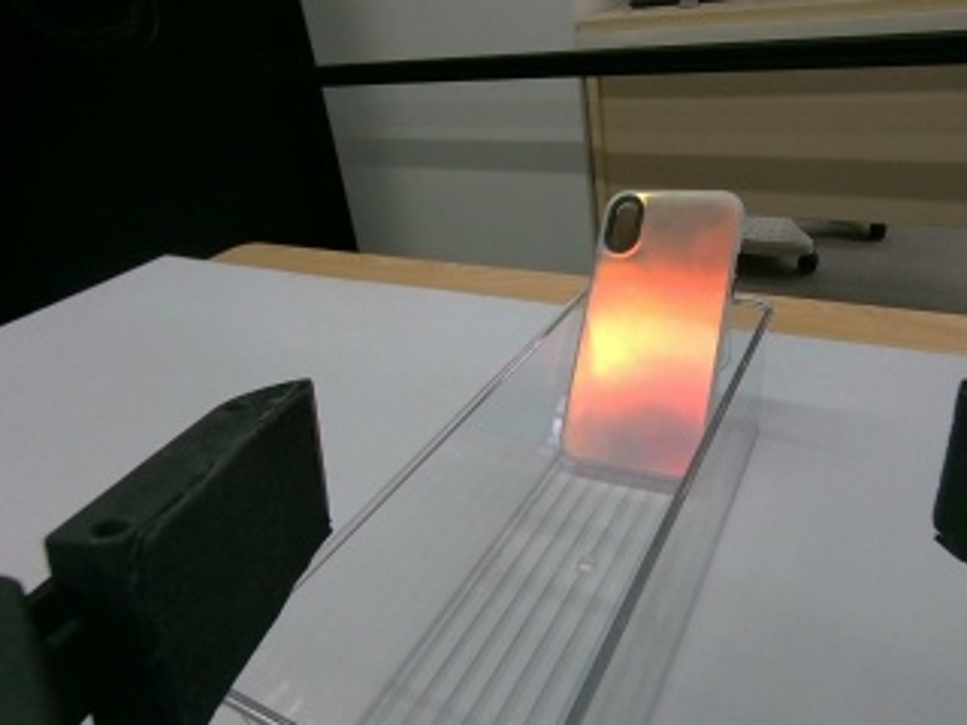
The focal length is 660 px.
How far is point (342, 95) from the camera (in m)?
1.717
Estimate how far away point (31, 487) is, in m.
0.368
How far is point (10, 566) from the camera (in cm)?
31.4
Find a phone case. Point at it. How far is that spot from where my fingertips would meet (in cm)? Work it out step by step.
Where the fingertips would meet: at (621, 399), depth ≈ 11.2 cm
Phone case: at (645, 373), depth ≈ 32.4 cm
Ahead = object depth − fingertip depth = 32.4 − 11.2 = 21.2 cm
Right of the fingertips ≈ 2.8 cm
Down from the fingertips ≈ -0.1 cm
Straight-line distance = √(ahead² + right² + down²) = √(21.2² + 2.8² + (-0.1)²) = 21.4 cm
